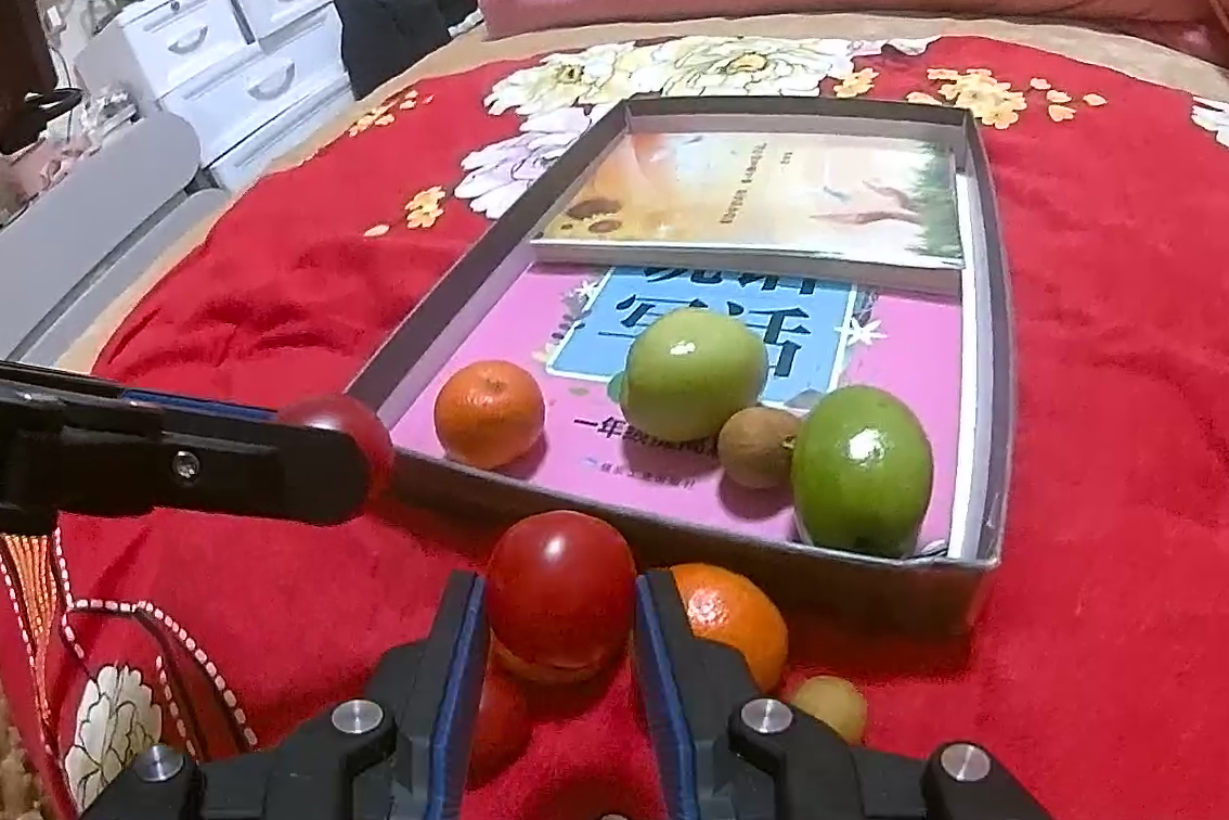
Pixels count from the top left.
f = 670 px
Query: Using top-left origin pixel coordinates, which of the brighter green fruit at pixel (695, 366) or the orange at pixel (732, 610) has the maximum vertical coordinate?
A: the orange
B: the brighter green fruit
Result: A
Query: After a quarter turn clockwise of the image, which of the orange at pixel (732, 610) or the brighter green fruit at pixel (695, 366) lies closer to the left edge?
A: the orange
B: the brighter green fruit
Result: A
